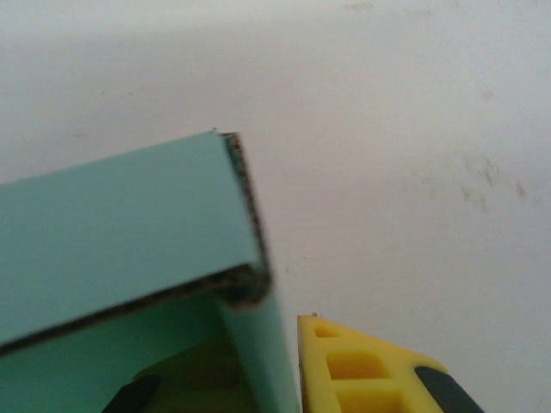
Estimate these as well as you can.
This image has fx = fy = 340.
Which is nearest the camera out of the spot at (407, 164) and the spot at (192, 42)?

the spot at (407, 164)

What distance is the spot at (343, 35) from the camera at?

17.6 centimetres

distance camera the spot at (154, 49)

17.1 centimetres

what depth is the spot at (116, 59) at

16.8 centimetres

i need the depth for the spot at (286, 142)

15.2 centimetres

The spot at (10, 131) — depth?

15.2 centimetres

